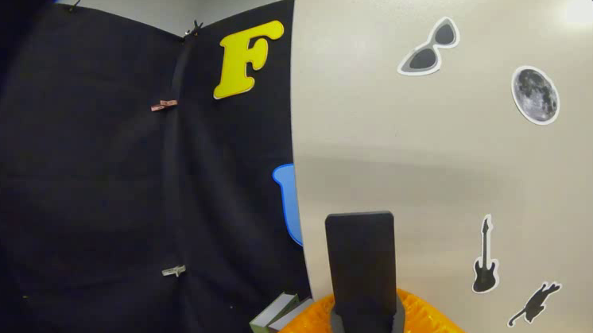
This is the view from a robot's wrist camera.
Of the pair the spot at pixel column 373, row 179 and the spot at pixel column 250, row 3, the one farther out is the spot at pixel column 250, row 3.
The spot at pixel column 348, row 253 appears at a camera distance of 133 millimeters.
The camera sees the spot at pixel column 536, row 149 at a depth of 126 millimeters.
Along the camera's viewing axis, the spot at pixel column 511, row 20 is 122 millimeters out.
